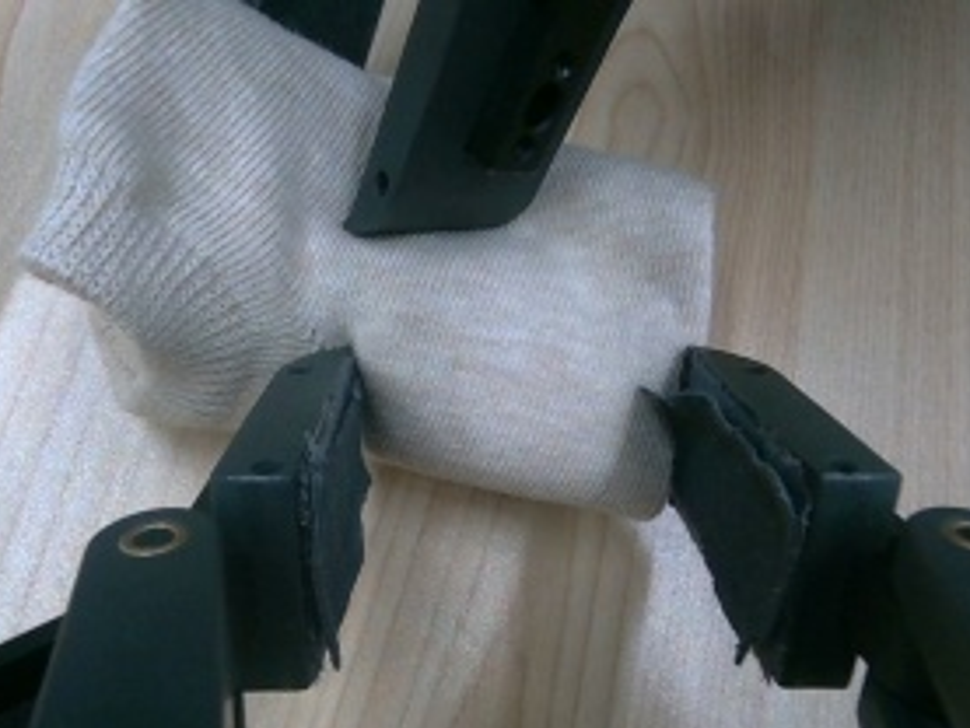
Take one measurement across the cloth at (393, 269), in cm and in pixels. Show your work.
Physical size ≈ 7.2 cm
Edges: (58, 171), (676, 353)
Apparent size = √((676 − 58)² + (353 − 171)²) = 644 px
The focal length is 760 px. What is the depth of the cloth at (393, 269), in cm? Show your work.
Distance = focal length × physical size / apparent size = 760 × 7.2 / 644 = 8.5 cm
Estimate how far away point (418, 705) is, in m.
0.107
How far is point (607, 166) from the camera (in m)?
0.101
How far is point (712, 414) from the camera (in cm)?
8.3
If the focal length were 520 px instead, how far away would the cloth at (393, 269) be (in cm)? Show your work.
Distance = focal length × physical size / apparent size = 520 × 7.2 / 644 = 5.8 cm
